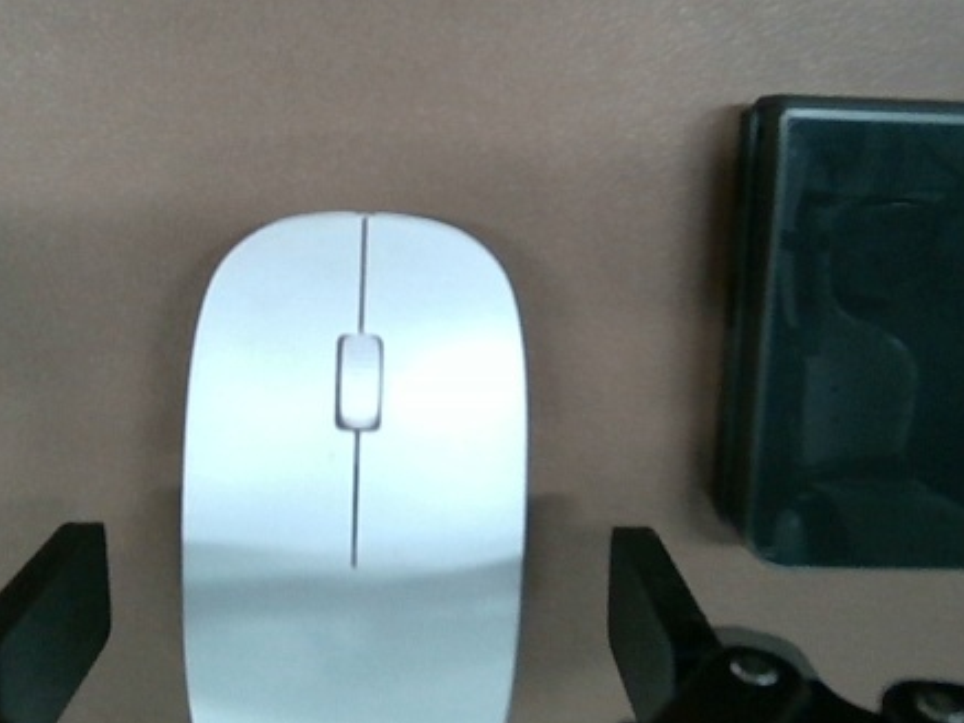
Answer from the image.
What's the depth of the glossy white mouse at 356,479 in this frame? Reply in plain English.

Approximately 134mm.

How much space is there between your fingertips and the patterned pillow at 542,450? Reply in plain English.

I can't answer that: there isn't a patterned pillow in the photo.

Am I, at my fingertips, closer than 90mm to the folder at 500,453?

I'd need a view that shows the folder, and this one doesn't.

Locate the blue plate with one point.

I can't tell, because I don't see any blue plate.

